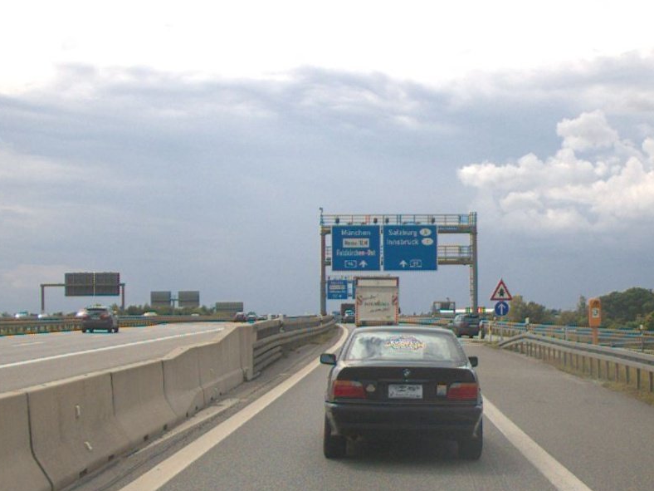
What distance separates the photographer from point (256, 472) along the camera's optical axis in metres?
12.9

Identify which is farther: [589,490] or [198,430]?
[198,430]

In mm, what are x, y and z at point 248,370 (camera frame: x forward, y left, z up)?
(28919, 1689, -2554)

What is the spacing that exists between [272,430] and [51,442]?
18.8ft

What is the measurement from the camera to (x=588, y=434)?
16.9m

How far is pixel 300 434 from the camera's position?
54.8ft

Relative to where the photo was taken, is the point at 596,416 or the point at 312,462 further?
the point at 596,416

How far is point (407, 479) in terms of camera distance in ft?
39.8

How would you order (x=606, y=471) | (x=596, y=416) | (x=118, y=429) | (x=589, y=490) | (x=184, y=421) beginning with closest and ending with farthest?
(x=589, y=490)
(x=606, y=471)
(x=118, y=429)
(x=184, y=421)
(x=596, y=416)

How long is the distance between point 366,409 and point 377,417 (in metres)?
0.12

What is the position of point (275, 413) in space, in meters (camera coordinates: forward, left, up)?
(20.28, 0.77, -2.42)

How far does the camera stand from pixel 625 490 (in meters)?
11.5

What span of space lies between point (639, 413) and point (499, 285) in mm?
47479

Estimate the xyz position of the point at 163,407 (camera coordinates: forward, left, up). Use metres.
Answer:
(17.58, 2.13, -2.01)

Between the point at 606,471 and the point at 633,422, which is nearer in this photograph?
the point at 606,471

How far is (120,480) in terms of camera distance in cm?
1214

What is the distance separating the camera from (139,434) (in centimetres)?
1527

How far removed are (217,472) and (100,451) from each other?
1.21m

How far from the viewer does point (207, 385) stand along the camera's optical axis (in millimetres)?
22209

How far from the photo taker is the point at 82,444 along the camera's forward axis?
1275cm

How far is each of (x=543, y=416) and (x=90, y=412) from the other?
28.5 ft

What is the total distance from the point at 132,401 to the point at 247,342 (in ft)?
44.8

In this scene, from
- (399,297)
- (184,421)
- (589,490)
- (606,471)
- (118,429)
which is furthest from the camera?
(399,297)
